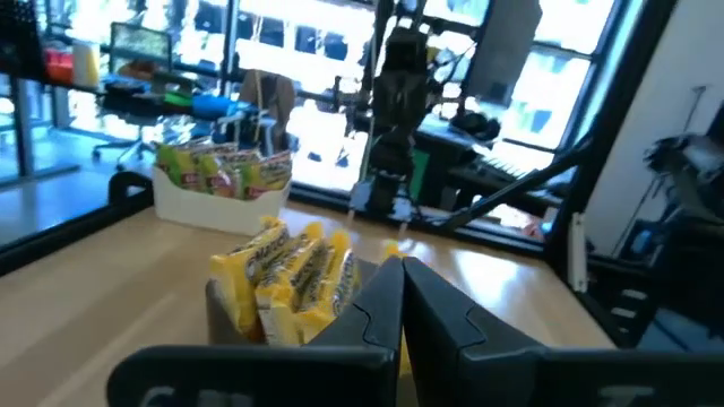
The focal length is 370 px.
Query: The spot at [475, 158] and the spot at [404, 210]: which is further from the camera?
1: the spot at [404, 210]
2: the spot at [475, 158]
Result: 2
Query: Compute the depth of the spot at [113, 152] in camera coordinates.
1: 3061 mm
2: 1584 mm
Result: 1
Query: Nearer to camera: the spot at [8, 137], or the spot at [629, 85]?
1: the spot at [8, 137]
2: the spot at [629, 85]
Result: 2
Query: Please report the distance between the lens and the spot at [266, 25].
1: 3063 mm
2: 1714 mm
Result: 1
